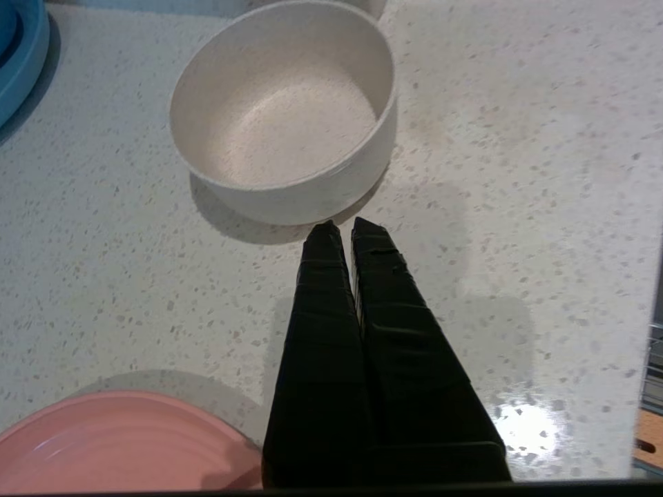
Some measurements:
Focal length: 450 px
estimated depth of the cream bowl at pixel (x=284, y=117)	27.9 centimetres
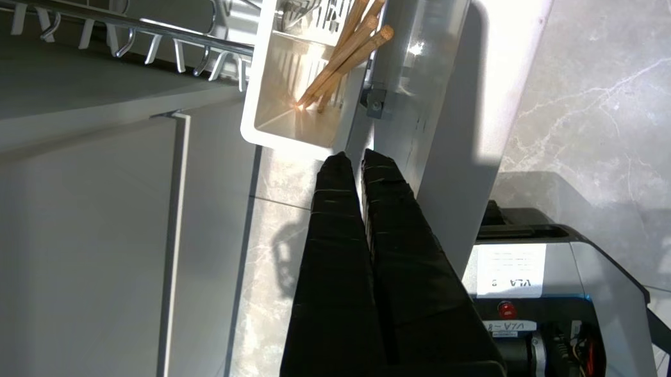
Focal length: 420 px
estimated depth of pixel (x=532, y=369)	76.1 centimetres
